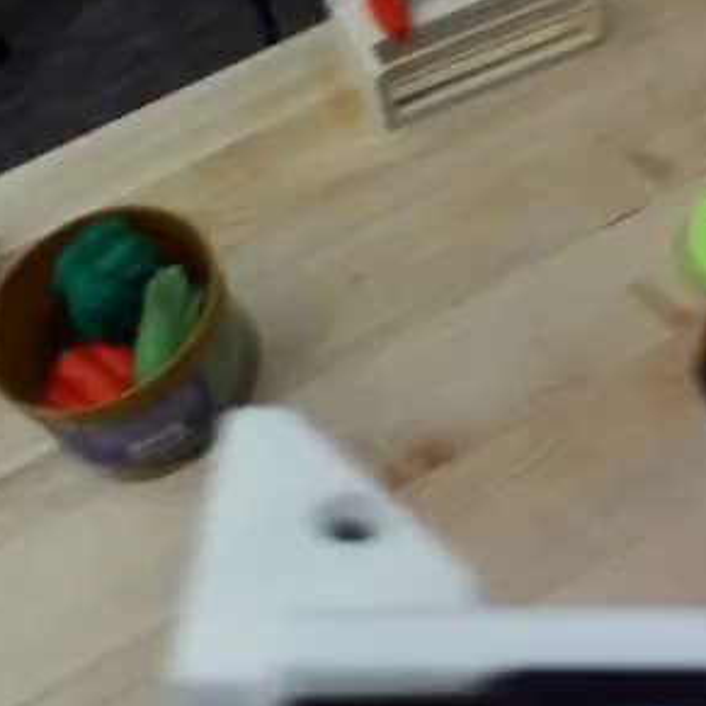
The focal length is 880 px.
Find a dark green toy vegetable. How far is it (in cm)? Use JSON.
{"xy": [110, 275], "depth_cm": 49.5}
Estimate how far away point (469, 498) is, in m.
0.490
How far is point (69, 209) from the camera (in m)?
0.681
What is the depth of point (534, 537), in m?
0.471
